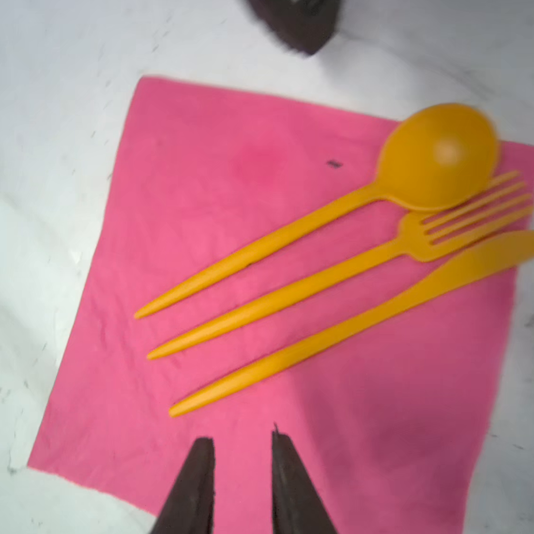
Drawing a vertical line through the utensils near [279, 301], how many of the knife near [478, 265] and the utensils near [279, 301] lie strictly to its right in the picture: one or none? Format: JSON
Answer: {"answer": "one"}
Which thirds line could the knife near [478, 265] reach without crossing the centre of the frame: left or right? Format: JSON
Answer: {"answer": "right"}
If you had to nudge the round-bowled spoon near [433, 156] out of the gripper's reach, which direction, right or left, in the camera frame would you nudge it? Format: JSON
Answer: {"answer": "right"}
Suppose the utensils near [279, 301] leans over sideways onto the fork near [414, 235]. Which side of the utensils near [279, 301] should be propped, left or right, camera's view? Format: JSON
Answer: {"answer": "right"}
